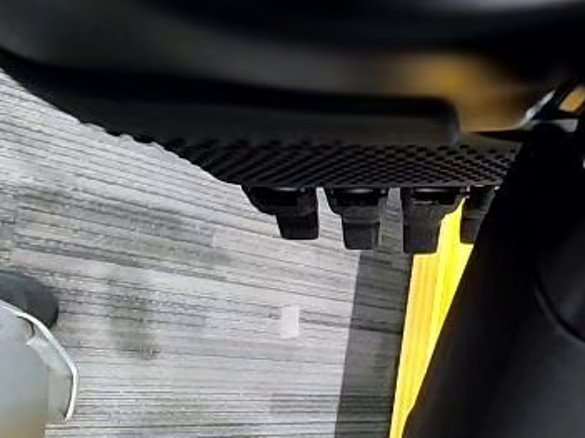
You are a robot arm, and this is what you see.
**Question:** Does the spot at pixel (42, 220) appear closer to the camera than the spot at pixel (249, 149) in this picture?
**Answer:** no

**Question:** Measure how far the spot at pixel (45, 252) and the spot at pixel (70, 343) are from each other. Give it in centimeters. Leave out the unit.
**Answer:** 9.7

**Question:** What's the distance from my viewpoint to the spot at pixel (349, 278), in centimeters? Leave out the unit.
**Answer:** 71.5

**Question:** Tell me the distance between the camera and the spot at pixel (70, 343). Give it in centimeters. Leave out the unit.
**Answer:** 57.1

**Question:** please estimate depth for the spot at pixel (104, 283)
Give it in centimeters. Leave out the unit.
**Answer:** 58.5

**Question:** Tell me how far into the scene the spot at pixel (45, 252) sits, measured from the camera. Give it in centimeters. Leave out the unit.
**Answer:** 56.7

